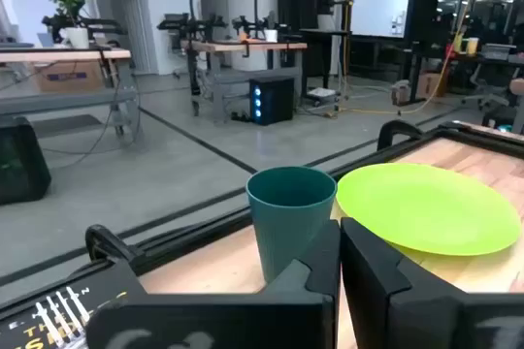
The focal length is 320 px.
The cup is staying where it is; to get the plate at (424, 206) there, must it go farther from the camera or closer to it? closer
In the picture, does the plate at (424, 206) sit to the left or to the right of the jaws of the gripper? right
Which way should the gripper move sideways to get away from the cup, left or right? right
